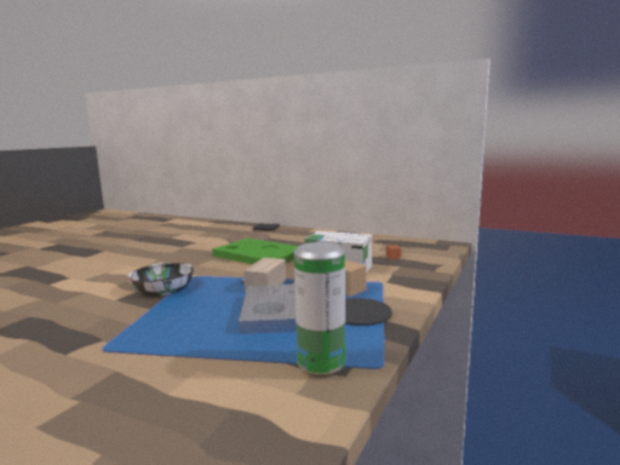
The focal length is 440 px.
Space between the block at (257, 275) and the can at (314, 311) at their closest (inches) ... 7.8
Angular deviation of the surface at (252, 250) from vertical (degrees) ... 89
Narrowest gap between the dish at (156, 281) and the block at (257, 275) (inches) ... 3.7
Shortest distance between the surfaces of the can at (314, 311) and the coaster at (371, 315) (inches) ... 3.1
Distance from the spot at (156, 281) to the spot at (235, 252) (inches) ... 8.8
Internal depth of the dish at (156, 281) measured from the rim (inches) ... 0.9
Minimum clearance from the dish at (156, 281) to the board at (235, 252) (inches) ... 5.1
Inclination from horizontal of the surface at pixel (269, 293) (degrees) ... 0
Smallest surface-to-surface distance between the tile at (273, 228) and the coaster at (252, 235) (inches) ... 1.2
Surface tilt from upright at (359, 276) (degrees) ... 1
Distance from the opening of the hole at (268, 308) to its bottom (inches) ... 0.4
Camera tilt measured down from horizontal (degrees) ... 13
